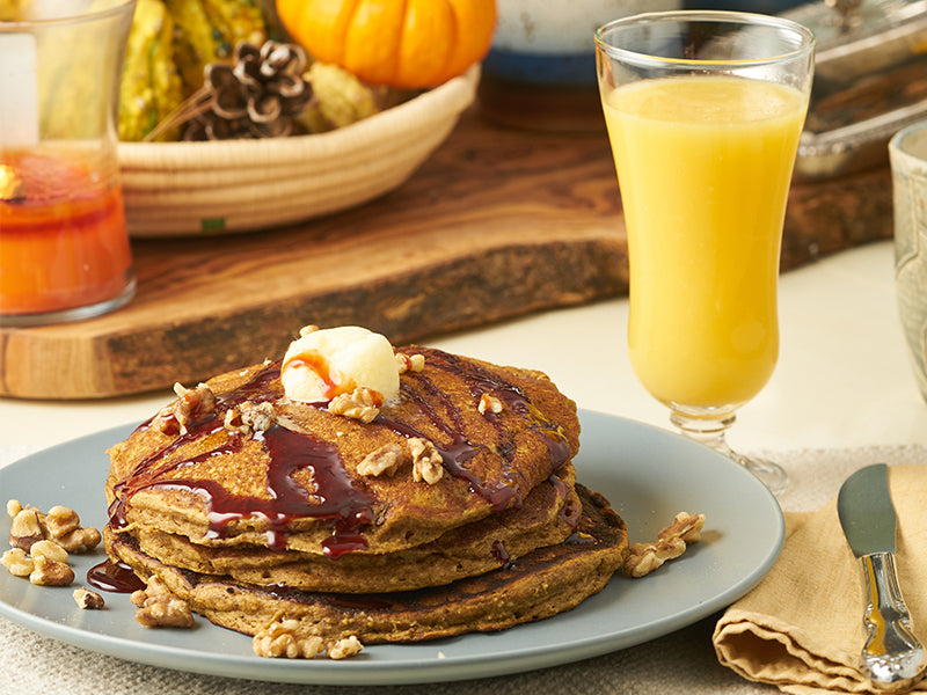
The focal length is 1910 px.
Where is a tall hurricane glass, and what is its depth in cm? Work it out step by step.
Position in the image: (703, 199)
Opposite edges: (700, 12), (714, 446)
Apparent size = √((714 − 700)² + (446 − 12)²) = 434 px
Physical size ≈ 16.1 cm
Depth = focal length × physical size ÷ apparent size = 1910 × 16.1 ÷ 434 = 70.9 cm
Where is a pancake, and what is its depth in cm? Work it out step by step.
Position in the image: (418, 607)
Opposite edges: (119, 558), (623, 558)
Apparent size = 623 − 119 = 504 px
Physical size ≈ 15.3 cm
Depth = focal length × physical size ÷ apparent size = 1910 × 15.3 ÷ 504 = 58.0 cm
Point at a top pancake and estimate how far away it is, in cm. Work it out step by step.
Position in the image: (329, 454)
Opposite edges: (107, 492), (576, 430)
Apparent size = √((576 − 107)² + (492 − 430)²) = 473 px
Physical size ≈ 14.7 cm
Depth = focal length × physical size ÷ apparent size = 1910 × 14.7 ÷ 473 = 59.4 cm
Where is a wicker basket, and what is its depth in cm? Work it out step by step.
Position in the image: (283, 170)
Opposite edges: (126, 209), (471, 101)
Apparent size = √((471 − 126)² + (209 − 101)²) = 362 px
Physical size ≈ 17.0 cm
Depth = focal length × physical size ÷ apparent size = 1910 × 17.0 ÷ 362 = 89.7 cm
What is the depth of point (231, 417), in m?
0.605
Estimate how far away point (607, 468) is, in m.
0.685
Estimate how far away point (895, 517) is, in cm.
65.5
